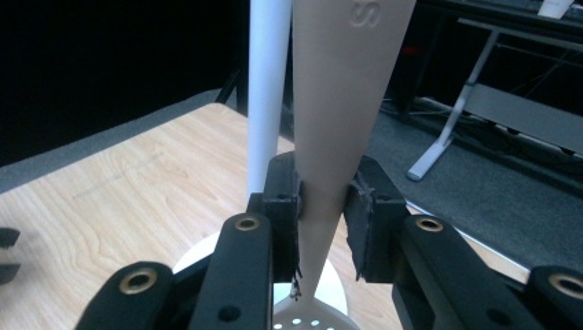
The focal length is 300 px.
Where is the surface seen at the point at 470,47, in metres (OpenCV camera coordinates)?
(1.041, -0.678, 1.717)

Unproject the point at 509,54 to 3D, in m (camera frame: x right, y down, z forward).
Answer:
(1.048, -0.530, 1.423)

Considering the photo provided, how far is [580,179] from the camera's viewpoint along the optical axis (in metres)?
1.56

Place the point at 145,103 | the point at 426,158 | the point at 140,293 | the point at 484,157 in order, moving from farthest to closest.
the point at 484,157 → the point at 426,158 → the point at 145,103 → the point at 140,293

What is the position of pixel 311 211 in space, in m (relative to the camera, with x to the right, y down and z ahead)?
(0.006, 0.014, 0.093)

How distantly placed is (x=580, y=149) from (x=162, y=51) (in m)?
1.92

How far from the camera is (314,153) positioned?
81mm

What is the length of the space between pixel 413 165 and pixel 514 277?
1202 millimetres

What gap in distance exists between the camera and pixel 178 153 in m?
0.54

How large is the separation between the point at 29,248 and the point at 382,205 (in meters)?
0.47

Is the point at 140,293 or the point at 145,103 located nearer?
the point at 140,293

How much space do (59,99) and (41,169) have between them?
371 millimetres

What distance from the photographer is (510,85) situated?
148.4 centimetres

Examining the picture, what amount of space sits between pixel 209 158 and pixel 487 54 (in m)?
1.34

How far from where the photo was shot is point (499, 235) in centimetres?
123.3

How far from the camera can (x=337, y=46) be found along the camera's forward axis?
6.1 cm

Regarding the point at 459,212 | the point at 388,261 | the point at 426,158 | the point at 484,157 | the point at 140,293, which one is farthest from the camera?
the point at 484,157

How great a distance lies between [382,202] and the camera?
74 mm

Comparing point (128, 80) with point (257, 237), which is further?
point (128, 80)

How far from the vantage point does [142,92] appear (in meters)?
1.39

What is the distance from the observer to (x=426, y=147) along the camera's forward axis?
1.68 meters

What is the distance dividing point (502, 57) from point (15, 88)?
6.732 feet

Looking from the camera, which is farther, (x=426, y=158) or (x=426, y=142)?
(x=426, y=142)
